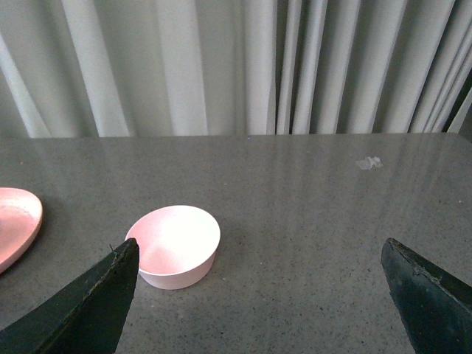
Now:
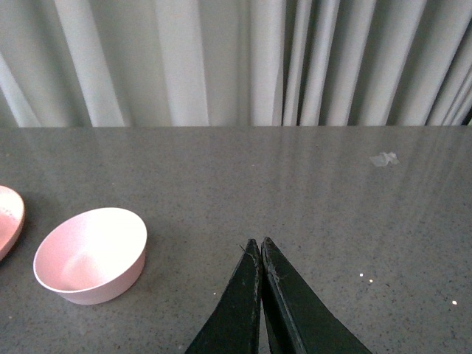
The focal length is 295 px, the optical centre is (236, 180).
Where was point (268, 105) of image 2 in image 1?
[263, 115]
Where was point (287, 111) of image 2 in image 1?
[280, 120]
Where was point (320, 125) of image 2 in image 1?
[311, 133]
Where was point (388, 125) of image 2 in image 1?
[373, 132]
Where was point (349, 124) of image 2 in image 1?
[338, 132]
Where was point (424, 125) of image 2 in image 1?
[407, 132]
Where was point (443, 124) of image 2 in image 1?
[424, 131]
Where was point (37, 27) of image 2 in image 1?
[51, 47]
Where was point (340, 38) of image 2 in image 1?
[326, 54]
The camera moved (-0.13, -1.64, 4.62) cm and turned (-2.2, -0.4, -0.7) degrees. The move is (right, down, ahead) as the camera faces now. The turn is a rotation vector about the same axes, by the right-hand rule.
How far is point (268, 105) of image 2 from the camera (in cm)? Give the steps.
Same point in image 1: (263, 115)
Lens distortion: small
Corrected for the turn = (263, 115) rotated by (2.2, 0.4, 0.7) degrees = (266, 103)
Shift in x = 266 - 268 = -2 px, too small to triangulate
Estimated depth: about 64.1 cm
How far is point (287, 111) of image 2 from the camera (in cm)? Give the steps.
Same point in image 1: (280, 120)
Lens distortion: small
Corrected for the turn = (280, 120) rotated by (2.2, 0.4, 0.7) degrees = (283, 109)
Shift in x = 283 - 287 = -4 px, too small to triangulate
Estimated depth: about 65.7 cm
